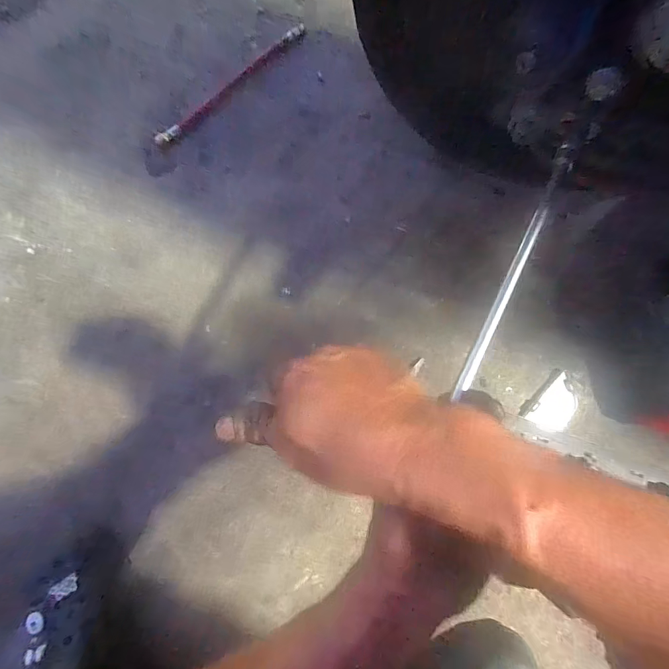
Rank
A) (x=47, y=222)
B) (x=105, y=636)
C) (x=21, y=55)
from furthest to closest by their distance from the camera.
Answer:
(x=21, y=55), (x=47, y=222), (x=105, y=636)

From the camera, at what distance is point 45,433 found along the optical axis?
501 millimetres

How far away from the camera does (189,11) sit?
2.085 feet

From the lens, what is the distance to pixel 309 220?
1.893ft

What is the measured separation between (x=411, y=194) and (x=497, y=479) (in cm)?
52.8

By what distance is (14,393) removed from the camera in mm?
498

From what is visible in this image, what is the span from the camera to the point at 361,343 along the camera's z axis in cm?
53.5

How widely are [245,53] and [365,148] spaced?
0.253 meters

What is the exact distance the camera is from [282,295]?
540 millimetres

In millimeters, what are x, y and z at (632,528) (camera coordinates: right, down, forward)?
(106, 69, 137)

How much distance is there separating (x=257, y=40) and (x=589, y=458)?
810 mm

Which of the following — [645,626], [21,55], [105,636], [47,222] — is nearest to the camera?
[645,626]

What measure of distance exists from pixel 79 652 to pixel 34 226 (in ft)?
1.726

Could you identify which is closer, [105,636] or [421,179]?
[105,636]

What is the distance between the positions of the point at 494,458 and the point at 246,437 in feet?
0.461

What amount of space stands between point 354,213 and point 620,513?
0.519 m

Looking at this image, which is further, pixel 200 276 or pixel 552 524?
pixel 200 276

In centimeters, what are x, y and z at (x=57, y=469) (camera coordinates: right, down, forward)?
(-36.0, 17.6, 49.8)

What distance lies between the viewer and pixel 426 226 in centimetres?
56.9

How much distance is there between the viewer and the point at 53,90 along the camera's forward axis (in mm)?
613

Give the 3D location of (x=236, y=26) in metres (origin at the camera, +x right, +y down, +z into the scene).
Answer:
(-0.161, -0.509, 0.632)

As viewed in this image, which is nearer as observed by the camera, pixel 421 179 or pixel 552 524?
pixel 552 524

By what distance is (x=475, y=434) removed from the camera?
0.533 ft
